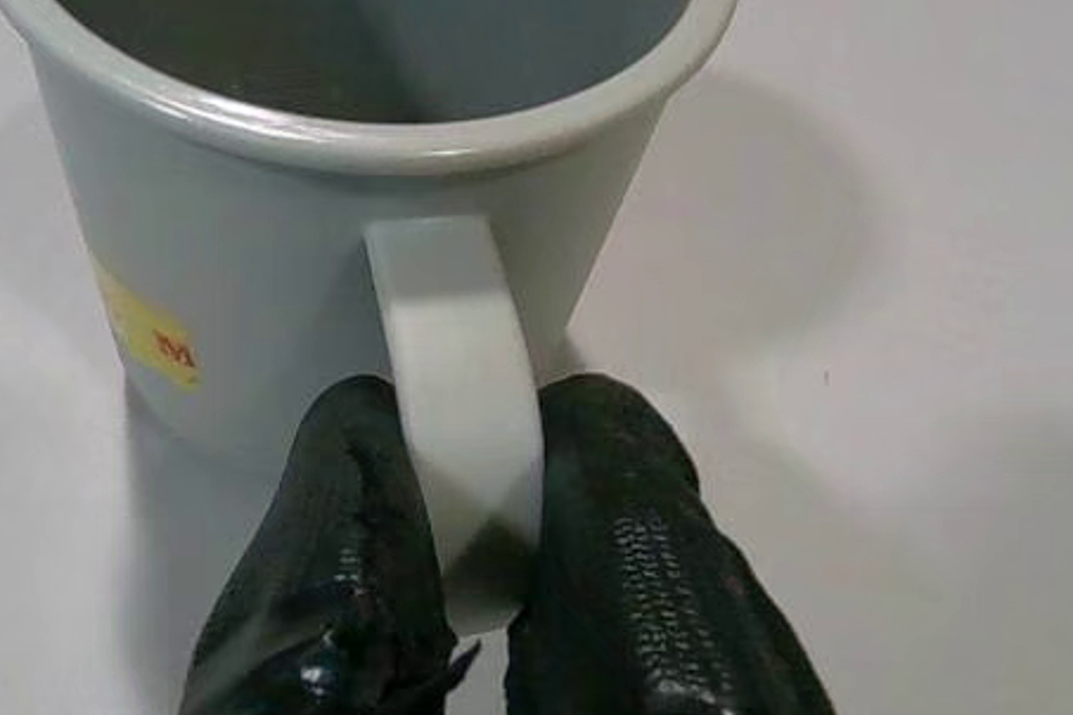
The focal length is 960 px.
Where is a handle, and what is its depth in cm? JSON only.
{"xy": [460, 365], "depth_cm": 7.9}
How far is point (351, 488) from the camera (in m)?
0.068
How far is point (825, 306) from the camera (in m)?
0.199
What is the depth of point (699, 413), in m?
0.187
